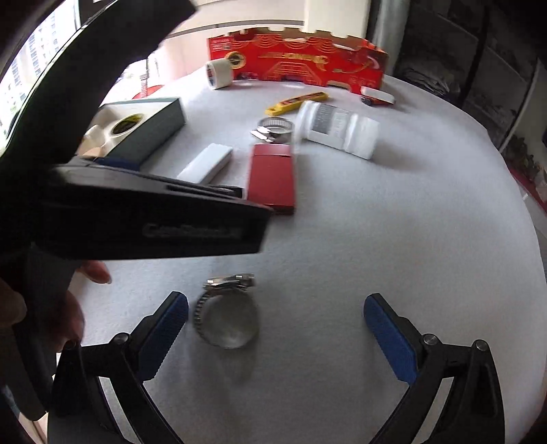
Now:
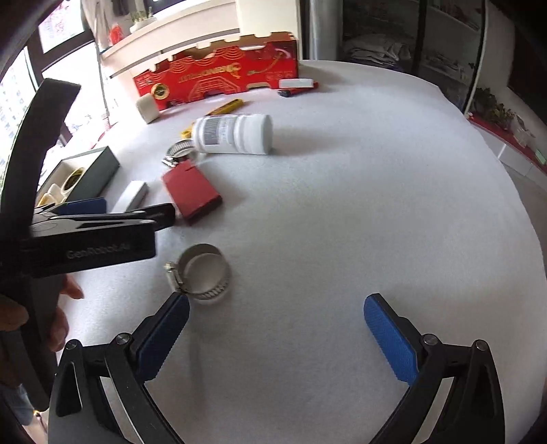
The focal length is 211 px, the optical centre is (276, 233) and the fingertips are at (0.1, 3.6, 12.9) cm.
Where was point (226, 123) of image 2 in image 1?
[341, 116]
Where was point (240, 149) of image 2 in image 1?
[347, 146]
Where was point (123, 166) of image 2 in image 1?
[192, 127]
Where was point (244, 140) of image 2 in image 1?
[356, 140]
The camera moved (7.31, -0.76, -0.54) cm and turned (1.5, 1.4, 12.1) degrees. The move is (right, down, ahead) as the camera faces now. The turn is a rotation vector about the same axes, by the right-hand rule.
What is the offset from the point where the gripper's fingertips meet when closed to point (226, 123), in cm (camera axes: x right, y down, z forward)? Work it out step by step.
In image 1: (341, 116)
Lens distortion: too large to triangulate
Estimated depth ~ 16.3 cm
Right of the camera ~ -4.4 cm
Down from the camera ~ -9.6 cm
Offset = (right, down, depth) - fingertips = (-4.4, -9.6, 16.3) - (0.1, 3.6, 12.9) = (-4.5, -13.2, 3.4) cm
If I closed now, would that point be between the fingertips? no
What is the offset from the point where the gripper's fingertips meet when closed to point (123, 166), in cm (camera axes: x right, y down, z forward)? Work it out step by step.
In image 1: (192, 127)
Lens distortion: too large to triangulate
Estimated depth ~ 21.5 cm
Right of the camera ~ -20.1 cm
Down from the camera ~ -8.8 cm
Offset = (right, down, depth) - fingertips = (-20.1, -8.8, 21.5) - (0.1, 3.6, 12.9) = (-20.2, -12.4, 8.6) cm
If I closed now, would that point be between the fingertips? no
